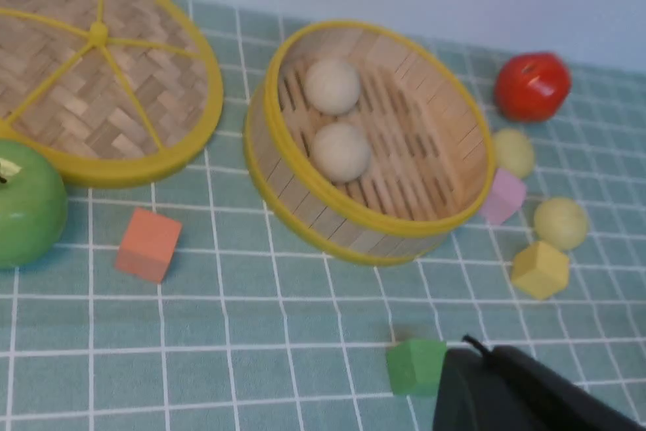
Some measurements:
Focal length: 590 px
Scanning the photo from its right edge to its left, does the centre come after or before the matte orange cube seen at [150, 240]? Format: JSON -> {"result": "before"}
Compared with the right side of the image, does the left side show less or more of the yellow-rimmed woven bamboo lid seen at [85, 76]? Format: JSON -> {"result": "more"}
